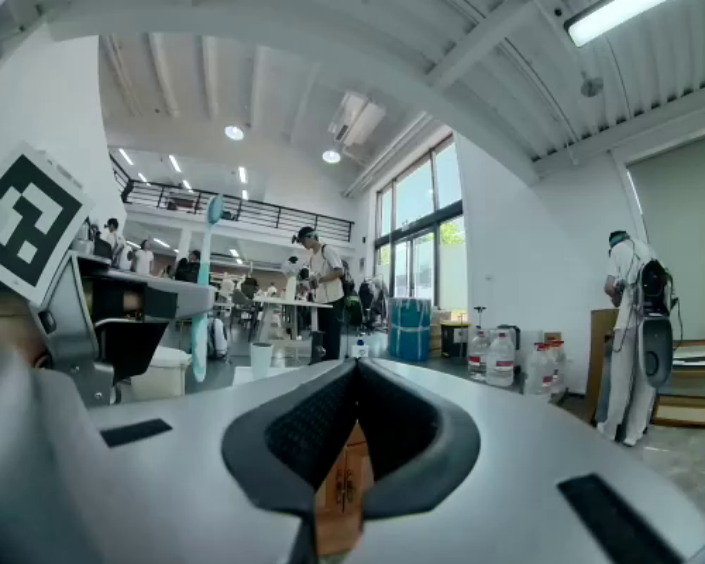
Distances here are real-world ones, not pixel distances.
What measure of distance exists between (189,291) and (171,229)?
6926 millimetres

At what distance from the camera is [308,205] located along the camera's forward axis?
6.253 m

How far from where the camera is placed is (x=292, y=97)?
160.96 inches

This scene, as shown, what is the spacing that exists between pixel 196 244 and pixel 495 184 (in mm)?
7226

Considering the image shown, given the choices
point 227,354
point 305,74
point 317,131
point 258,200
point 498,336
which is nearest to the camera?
point 498,336

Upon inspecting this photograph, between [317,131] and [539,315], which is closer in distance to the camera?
[539,315]

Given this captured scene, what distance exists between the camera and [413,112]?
3.753 metres

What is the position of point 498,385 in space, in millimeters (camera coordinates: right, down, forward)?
(1395, 1046, 1751)

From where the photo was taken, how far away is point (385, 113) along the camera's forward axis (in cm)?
389.8

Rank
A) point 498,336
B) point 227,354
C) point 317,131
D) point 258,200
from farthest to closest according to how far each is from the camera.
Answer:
1. point 258,200
2. point 317,131
3. point 227,354
4. point 498,336

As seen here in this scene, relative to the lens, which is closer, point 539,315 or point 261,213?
point 539,315

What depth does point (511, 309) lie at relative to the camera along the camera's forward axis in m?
2.340

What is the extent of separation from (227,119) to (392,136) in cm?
485.3

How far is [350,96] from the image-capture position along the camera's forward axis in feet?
11.443

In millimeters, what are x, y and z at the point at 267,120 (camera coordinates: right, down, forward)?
(-2483, -4486, 4822)

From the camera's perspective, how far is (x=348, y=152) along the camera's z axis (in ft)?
17.589

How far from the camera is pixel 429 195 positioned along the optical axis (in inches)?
164.32

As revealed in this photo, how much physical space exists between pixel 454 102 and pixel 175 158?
6.971 m

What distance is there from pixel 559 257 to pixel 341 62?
2.842 metres

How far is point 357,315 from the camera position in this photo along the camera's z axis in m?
2.302

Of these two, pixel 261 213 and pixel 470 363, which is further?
pixel 261 213

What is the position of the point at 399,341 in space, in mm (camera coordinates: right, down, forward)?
(666, 864, 2987)

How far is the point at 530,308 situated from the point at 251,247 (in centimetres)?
670.9
